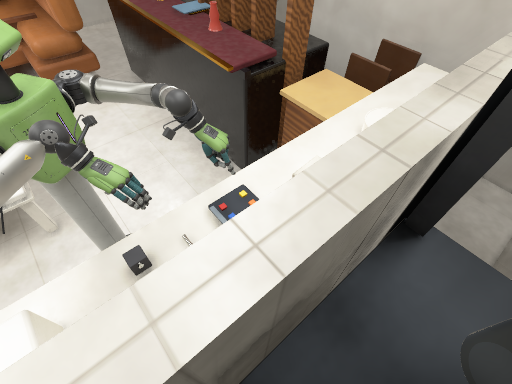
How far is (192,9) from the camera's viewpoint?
88.18 inches

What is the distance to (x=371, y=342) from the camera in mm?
396

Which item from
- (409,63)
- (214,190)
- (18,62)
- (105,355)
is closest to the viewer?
(105,355)

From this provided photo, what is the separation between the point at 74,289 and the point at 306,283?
0.843 metres

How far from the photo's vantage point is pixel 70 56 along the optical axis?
3.009 m

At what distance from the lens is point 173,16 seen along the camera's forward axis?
7.216ft

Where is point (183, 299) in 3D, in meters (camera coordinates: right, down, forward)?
(-0.068, 0.101, 0.256)

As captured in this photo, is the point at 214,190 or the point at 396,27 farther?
the point at 396,27

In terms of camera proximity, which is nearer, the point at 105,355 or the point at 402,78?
the point at 105,355

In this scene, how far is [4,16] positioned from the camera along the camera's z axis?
3120 millimetres

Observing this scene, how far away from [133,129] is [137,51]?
3.075 ft

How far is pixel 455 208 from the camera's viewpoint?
89.31 inches

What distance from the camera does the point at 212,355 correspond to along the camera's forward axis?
0.272 metres

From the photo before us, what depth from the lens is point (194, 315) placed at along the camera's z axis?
0.248m

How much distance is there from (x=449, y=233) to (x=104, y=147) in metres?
3.108

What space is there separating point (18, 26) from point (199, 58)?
256.7cm

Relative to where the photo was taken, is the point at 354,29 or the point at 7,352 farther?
the point at 354,29

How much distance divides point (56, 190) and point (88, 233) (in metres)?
0.339

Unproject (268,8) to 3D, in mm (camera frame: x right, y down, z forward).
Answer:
(89, -1309, 1950)

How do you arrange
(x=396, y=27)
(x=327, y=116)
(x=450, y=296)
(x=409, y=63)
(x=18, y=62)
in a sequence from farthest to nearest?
(x=18, y=62) > (x=396, y=27) > (x=409, y=63) > (x=327, y=116) > (x=450, y=296)

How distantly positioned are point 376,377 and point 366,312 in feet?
0.275

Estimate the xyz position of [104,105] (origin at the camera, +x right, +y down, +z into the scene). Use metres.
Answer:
(-1.712, -0.978, 3.089)

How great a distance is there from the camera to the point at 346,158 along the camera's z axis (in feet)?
1.251
